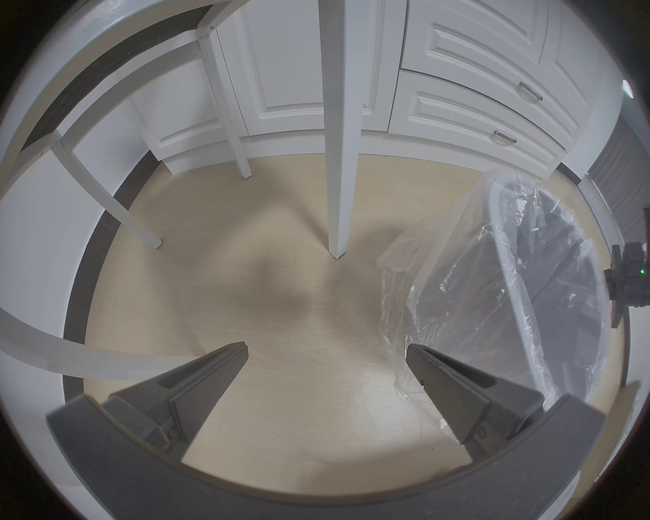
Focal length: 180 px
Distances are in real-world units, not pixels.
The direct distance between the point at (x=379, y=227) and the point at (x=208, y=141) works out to 57.3 cm.
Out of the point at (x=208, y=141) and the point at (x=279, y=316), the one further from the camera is the point at (x=208, y=141).
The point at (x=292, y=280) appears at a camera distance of 32.6 cm.
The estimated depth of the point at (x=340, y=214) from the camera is 22.4 cm.
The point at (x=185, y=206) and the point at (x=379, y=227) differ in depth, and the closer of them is the point at (x=379, y=227).
